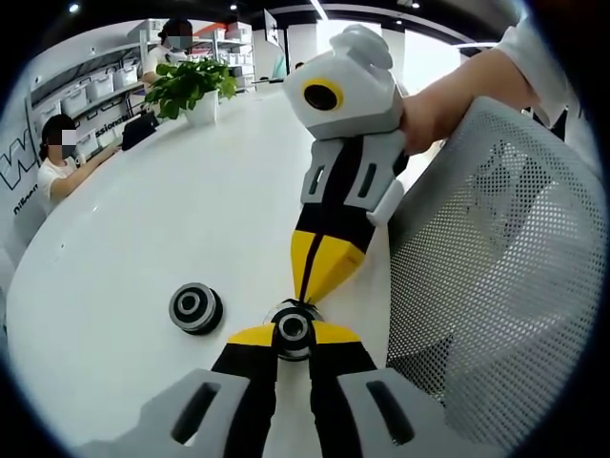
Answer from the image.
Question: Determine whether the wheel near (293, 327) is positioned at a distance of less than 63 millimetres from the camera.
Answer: no

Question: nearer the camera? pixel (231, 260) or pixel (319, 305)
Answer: pixel (319, 305)

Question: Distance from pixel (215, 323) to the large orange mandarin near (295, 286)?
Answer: large orange mandarin not found

